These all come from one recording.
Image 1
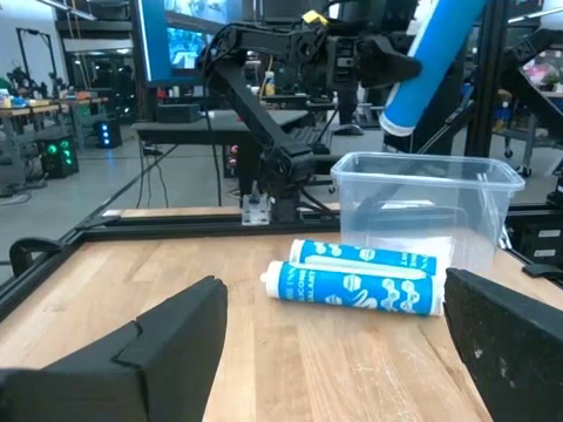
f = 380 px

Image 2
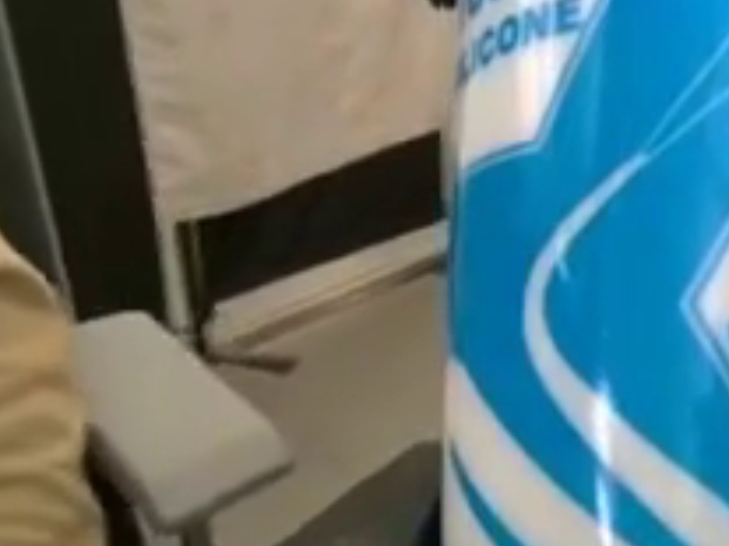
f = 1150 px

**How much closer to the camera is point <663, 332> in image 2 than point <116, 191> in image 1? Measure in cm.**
390

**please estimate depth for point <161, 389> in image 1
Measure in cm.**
7

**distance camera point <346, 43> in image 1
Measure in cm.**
43

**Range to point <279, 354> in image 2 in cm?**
240

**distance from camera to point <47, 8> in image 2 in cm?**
198

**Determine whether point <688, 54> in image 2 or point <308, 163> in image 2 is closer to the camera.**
point <688, 54> in image 2

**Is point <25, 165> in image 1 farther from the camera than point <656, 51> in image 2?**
Yes

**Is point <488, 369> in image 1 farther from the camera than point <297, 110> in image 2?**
No

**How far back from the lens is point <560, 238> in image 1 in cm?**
72

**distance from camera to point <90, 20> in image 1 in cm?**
500

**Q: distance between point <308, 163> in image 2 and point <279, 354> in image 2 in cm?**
42

